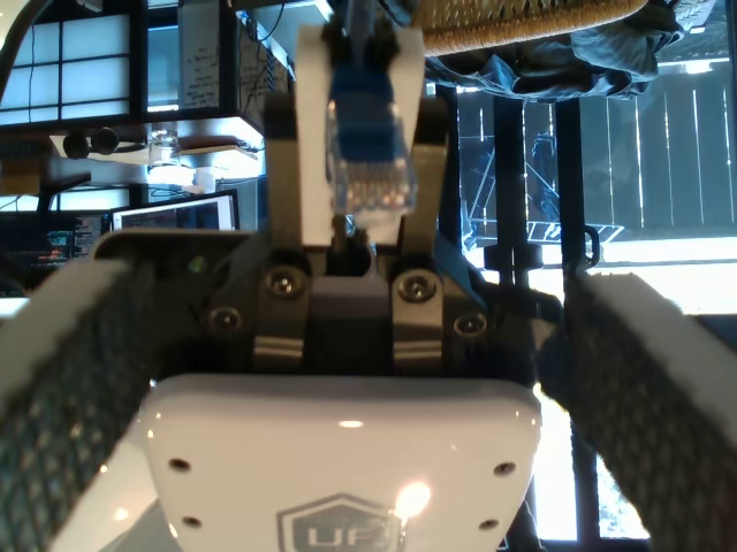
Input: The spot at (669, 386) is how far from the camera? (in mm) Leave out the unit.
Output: 84
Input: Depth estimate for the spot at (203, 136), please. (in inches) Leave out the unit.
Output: 72
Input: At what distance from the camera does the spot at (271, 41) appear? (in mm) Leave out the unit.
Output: 1797
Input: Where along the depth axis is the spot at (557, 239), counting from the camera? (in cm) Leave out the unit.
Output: 256
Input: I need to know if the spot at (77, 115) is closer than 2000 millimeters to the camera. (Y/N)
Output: N
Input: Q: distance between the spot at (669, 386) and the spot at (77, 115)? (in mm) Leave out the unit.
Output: 2592
